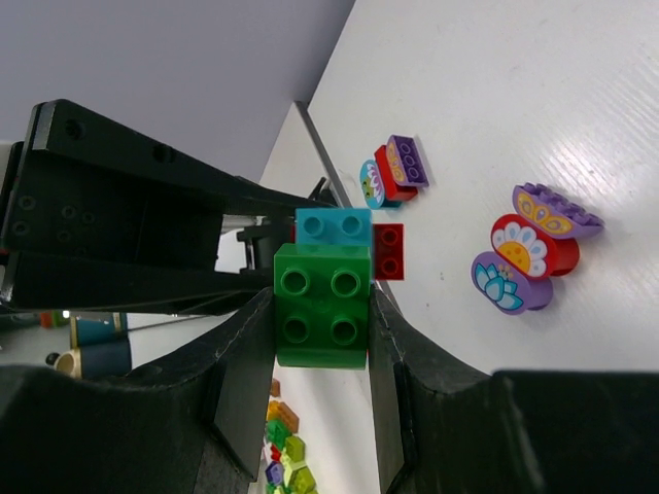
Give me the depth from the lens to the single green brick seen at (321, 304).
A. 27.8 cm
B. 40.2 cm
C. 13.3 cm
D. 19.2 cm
C
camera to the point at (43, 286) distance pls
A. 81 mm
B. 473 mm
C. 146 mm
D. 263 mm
C
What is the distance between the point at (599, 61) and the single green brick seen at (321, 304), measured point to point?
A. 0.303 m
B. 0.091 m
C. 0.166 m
A
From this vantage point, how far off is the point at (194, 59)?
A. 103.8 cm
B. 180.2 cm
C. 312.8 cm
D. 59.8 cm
D
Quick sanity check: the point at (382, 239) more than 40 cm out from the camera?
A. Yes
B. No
B
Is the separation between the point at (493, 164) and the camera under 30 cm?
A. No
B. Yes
A
